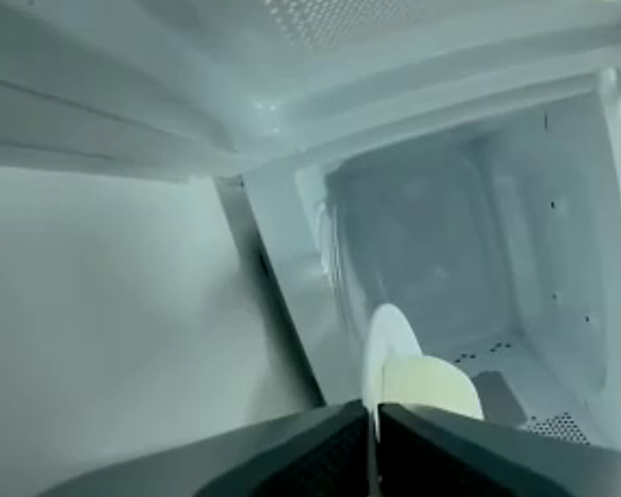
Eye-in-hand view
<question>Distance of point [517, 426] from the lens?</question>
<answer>25 cm</answer>
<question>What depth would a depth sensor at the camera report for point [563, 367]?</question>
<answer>27 cm</answer>
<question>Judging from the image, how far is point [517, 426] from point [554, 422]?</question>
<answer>4 cm</answer>
